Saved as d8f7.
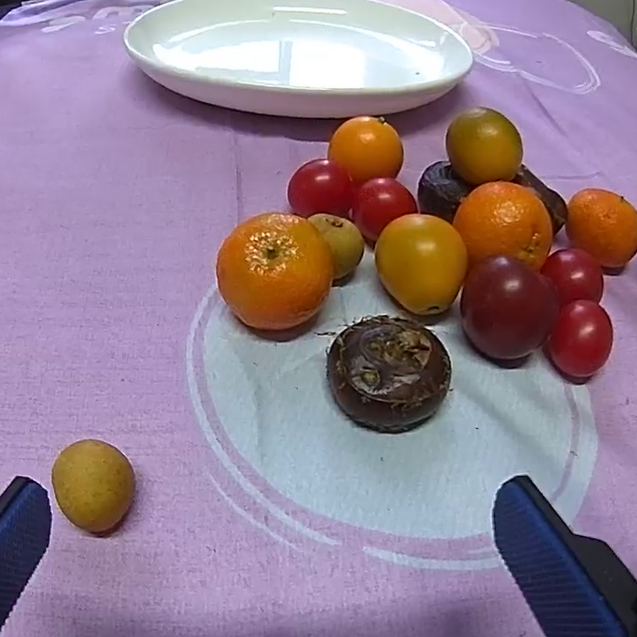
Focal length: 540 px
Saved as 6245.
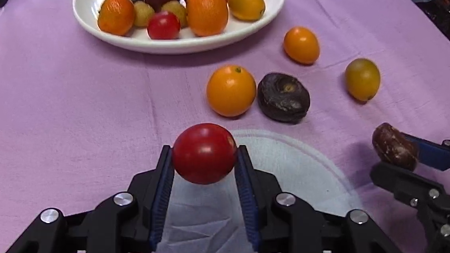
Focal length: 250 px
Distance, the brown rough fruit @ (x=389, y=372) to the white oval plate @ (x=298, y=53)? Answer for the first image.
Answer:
310 millimeters
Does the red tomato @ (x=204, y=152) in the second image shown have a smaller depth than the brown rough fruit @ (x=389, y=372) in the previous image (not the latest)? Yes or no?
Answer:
yes
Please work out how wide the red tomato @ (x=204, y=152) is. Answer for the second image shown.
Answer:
29 millimeters
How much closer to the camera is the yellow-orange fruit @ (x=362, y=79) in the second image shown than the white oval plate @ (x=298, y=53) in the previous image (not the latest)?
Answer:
190 millimeters
